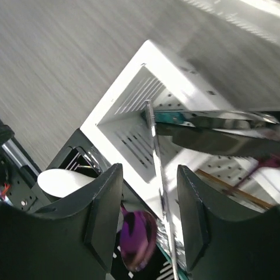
At what distance from the camera does the thin metal handle seen at (154, 146) appear?
A: 19.4 cm B: 9.8 cm
Answer: A
